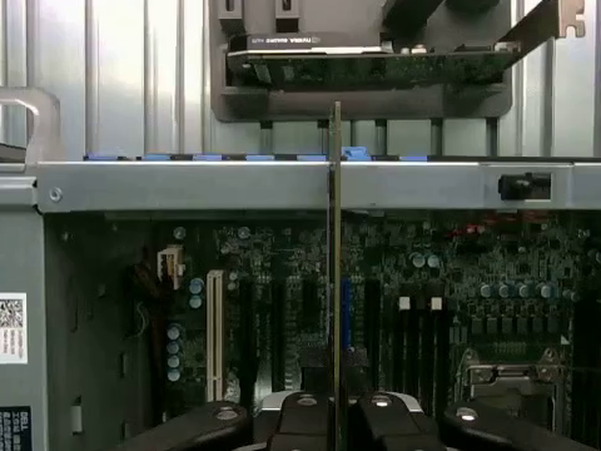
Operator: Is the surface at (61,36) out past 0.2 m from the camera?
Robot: Yes.
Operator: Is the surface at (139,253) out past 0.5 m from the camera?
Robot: No.
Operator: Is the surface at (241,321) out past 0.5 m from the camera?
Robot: No.
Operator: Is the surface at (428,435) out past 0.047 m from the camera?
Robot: Yes.
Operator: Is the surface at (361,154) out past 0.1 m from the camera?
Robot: Yes.
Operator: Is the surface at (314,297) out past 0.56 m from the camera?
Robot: No.
